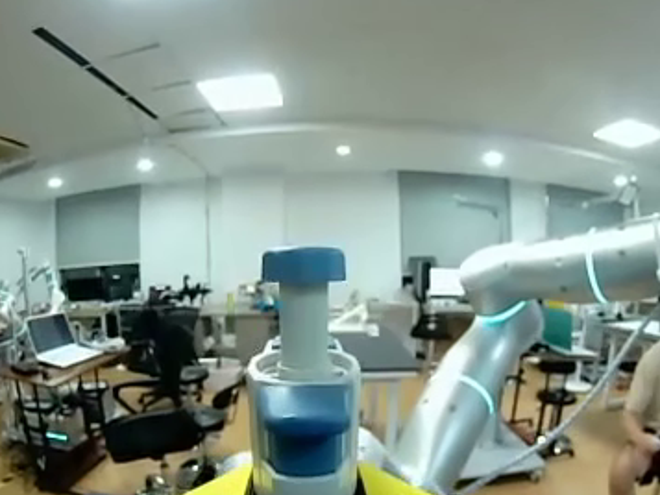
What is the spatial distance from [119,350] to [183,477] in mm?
850

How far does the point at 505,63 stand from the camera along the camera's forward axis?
2.405 m

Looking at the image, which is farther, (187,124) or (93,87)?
(187,124)

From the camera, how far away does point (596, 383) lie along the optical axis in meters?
3.421

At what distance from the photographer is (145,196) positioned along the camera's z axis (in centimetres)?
520.4

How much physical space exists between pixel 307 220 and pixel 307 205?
0.653 ft

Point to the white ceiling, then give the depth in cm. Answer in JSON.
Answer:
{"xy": [431, 24], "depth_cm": 205.7}

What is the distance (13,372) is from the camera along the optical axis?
1455mm

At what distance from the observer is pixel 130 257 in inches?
203.26

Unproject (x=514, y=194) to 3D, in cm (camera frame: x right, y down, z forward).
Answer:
(273.6, -87.5, 538.8)

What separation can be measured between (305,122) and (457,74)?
5.183 feet

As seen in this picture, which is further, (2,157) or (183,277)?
(183,277)

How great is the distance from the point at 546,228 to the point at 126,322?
6.156 m

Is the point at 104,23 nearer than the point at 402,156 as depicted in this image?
Yes

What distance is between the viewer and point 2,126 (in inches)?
96.52

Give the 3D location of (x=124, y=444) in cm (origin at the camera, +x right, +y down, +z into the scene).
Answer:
(-86.9, 80.3, 133.9)

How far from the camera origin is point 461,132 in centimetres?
379.9

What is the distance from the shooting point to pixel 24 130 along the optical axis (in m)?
2.700
